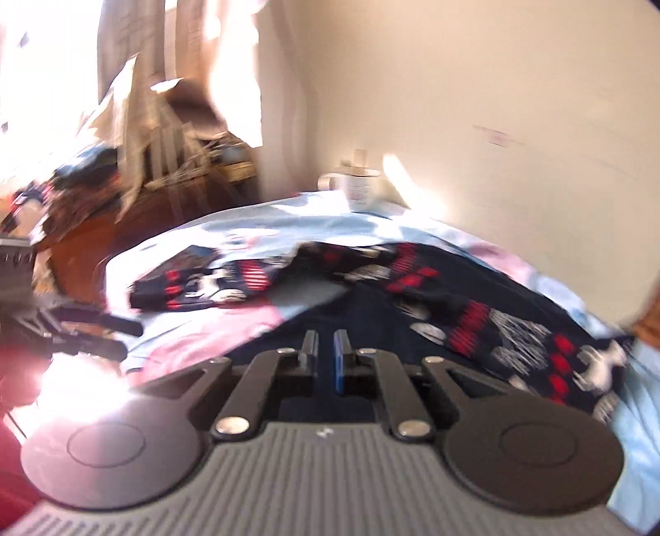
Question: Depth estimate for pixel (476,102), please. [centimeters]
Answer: 40.9 centimeters, roughly.

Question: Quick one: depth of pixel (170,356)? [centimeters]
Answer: Pixel (170,356) sits about 30.2 centimeters away.

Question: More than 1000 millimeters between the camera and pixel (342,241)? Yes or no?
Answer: no

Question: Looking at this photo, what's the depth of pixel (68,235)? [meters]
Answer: Pixel (68,235) sits about 0.560 meters away.

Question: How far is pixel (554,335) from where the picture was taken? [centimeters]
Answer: The depth is 27.6 centimeters.

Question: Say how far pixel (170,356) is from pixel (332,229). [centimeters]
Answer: About 35.6 centimeters, straight-line.

